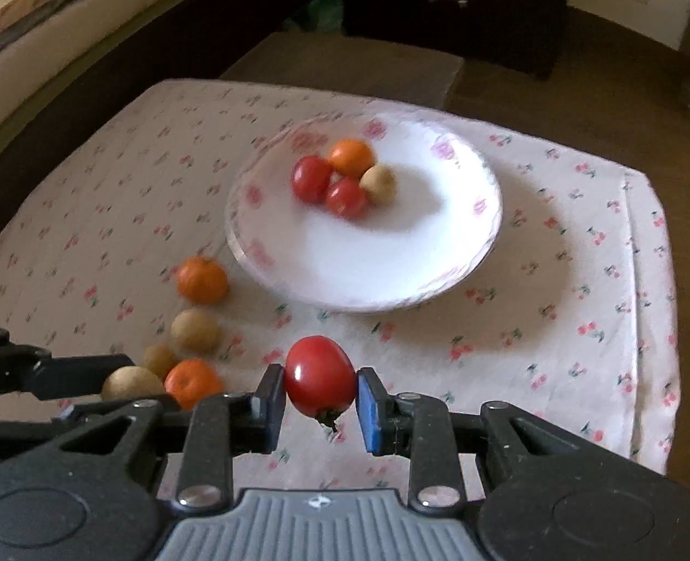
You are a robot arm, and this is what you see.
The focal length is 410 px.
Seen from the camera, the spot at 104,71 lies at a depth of thirty-nine centimetres.
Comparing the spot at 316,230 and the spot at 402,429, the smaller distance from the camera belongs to the spot at 402,429.
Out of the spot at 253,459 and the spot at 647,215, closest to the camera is the spot at 253,459.
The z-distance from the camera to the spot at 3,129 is thirty centimetres.
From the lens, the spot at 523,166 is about thirty-two centimetres away.
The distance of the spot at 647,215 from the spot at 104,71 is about sixty-one centimetres.
